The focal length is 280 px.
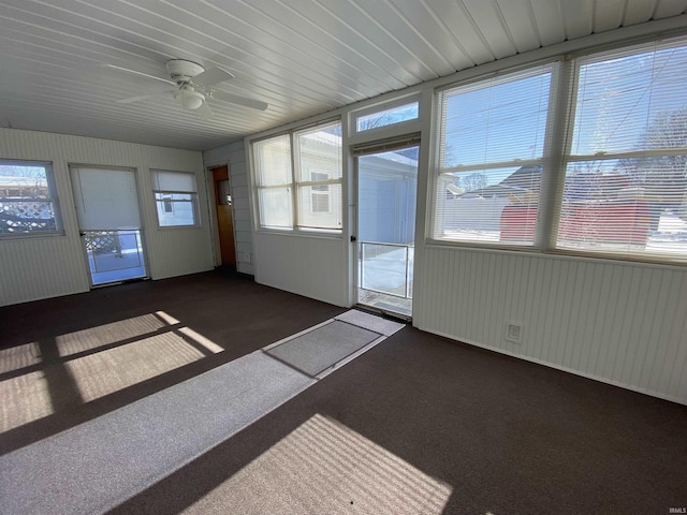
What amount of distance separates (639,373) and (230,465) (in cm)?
288

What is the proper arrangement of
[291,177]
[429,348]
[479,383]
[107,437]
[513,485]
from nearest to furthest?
1. [513,485]
2. [107,437]
3. [479,383]
4. [429,348]
5. [291,177]

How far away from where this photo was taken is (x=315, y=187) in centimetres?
405

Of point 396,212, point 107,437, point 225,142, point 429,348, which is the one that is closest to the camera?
point 107,437

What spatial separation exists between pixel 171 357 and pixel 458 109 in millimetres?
3560

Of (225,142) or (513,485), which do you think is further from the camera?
(225,142)

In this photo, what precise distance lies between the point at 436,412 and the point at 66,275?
5.76 meters

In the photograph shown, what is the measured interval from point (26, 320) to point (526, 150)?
5.84 meters

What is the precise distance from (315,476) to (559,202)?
2596 mm

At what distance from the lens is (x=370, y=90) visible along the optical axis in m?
2.98

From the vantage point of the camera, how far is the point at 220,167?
5.83 metres

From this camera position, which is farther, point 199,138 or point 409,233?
point 199,138

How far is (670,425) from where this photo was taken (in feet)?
5.89

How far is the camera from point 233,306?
4.01m

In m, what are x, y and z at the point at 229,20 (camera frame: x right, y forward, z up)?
(-0.74, 1.82, 1.52)

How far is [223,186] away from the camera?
5.95 meters

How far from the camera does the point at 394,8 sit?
171 cm

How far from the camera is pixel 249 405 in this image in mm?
2002

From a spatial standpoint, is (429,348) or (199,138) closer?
(429,348)

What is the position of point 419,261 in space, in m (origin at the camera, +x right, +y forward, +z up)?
(0.83, 3.10, -0.04)

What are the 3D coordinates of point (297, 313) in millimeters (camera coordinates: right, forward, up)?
(-596, 3701, -736)

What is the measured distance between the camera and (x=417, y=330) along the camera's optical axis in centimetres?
318

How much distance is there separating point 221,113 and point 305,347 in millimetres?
3024
